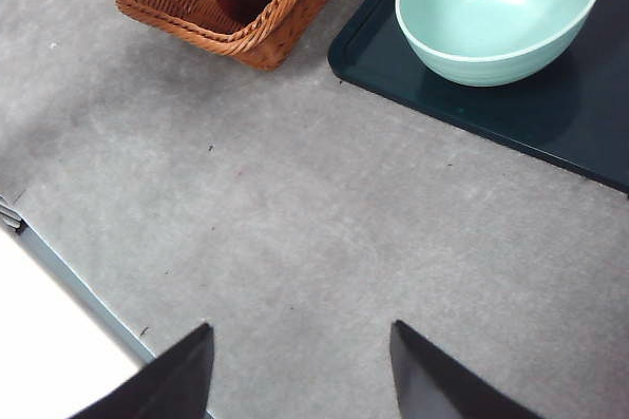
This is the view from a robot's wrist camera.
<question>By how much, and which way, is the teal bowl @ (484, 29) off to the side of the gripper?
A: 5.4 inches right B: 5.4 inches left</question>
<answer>A</answer>
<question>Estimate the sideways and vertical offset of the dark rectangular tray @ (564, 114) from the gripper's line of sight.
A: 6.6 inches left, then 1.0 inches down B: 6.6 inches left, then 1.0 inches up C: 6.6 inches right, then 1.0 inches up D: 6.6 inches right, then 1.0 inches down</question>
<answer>C</answer>
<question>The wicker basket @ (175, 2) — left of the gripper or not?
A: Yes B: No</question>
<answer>A</answer>
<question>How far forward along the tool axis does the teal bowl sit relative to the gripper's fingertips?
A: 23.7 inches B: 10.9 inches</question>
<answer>B</answer>
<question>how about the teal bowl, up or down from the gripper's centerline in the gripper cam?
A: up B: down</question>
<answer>A</answer>
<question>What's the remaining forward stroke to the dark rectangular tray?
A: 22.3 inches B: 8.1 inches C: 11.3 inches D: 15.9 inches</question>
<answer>B</answer>
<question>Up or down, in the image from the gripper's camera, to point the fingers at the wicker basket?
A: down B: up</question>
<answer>B</answer>
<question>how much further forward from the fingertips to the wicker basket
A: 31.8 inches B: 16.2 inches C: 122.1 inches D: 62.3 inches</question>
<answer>B</answer>
